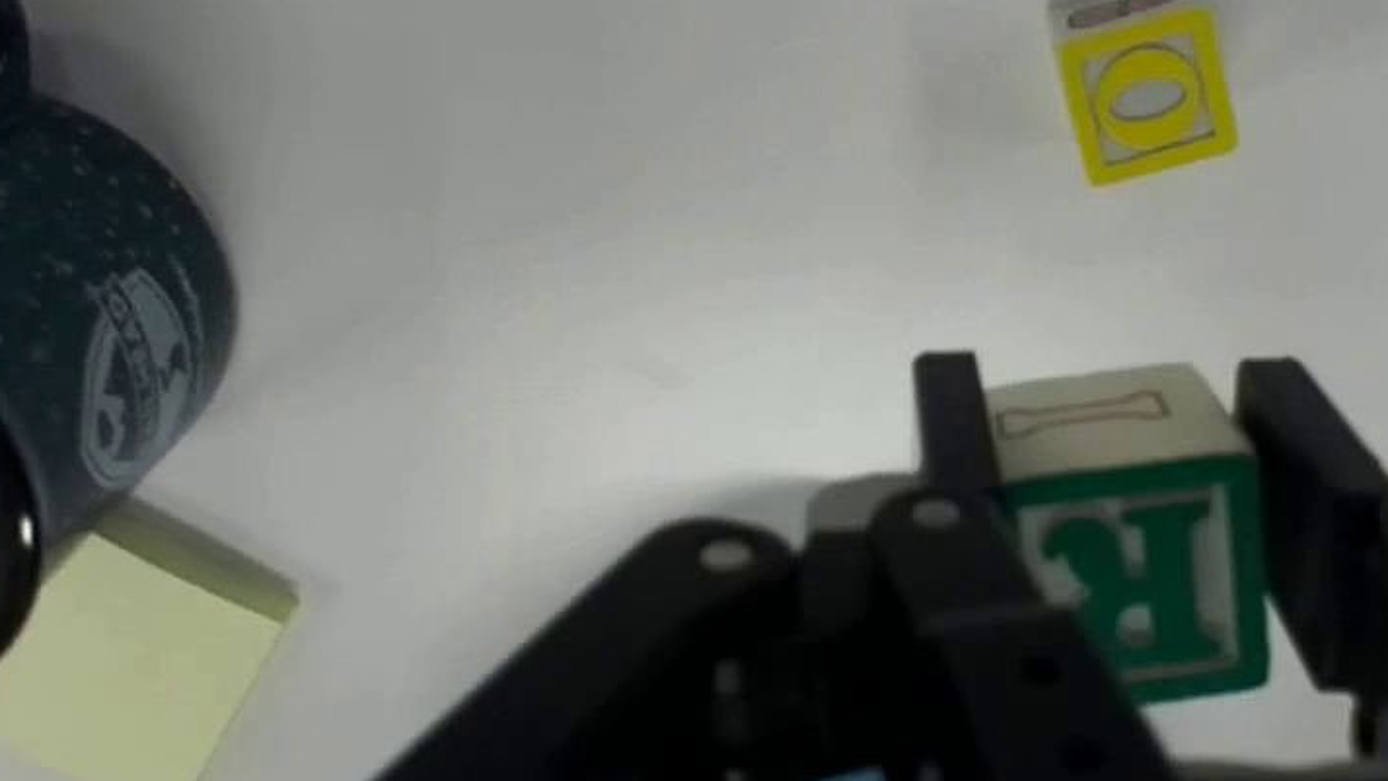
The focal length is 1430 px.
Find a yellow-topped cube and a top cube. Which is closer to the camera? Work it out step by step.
Yellow-topped cube: pixel (1147, 100), depth ≈ 27.8 cm
Top cube: pixel (1143, 575), depth ≈ 15.8 cm
Depths: 15.8 < 27.8
Closer to the camera: top cube
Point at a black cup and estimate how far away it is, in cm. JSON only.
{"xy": [123, 273], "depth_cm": 30.3}
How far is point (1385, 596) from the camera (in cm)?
12.0
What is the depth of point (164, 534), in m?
0.374
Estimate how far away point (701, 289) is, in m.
0.334
